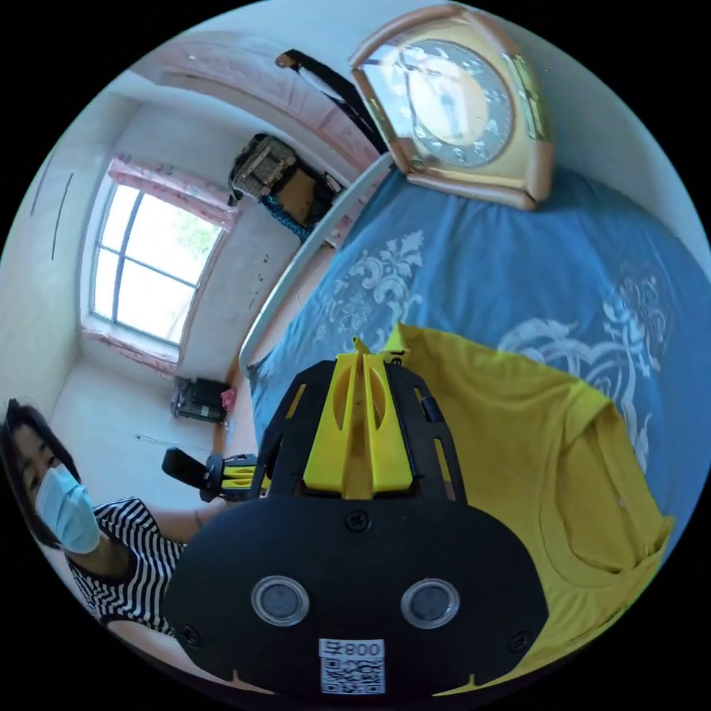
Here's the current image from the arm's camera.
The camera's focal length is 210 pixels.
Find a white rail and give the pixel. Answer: x=311, y=244
